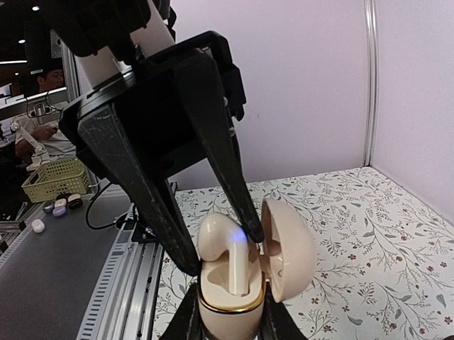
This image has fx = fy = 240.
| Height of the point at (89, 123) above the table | 13.1 inches |
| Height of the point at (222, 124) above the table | 12.8 inches |
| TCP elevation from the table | 10.2 inches |
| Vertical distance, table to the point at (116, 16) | 14.6 inches |
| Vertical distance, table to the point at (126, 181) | 12.2 inches |
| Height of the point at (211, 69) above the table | 13.6 inches |
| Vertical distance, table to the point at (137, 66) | 13.9 inches |
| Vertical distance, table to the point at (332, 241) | 0.0 inches |
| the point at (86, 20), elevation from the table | 14.6 inches |
